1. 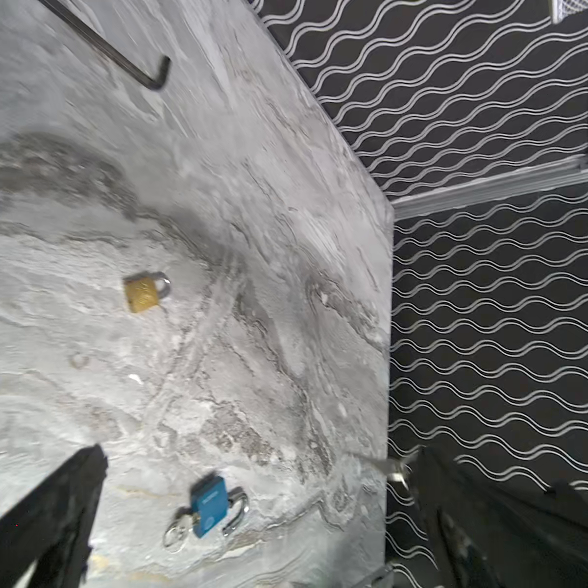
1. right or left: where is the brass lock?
left
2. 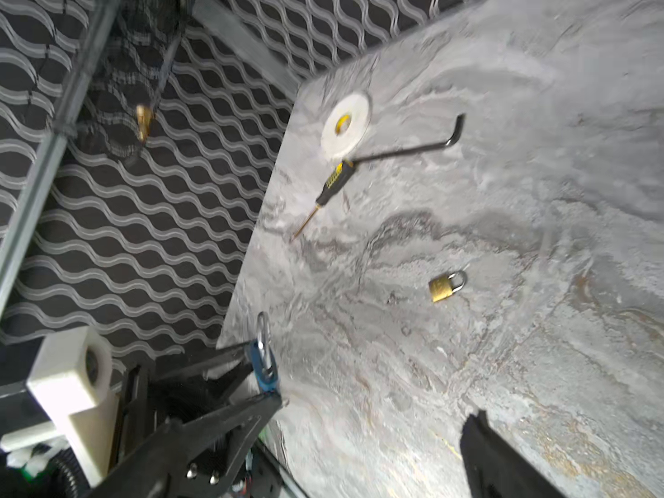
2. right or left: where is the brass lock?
right
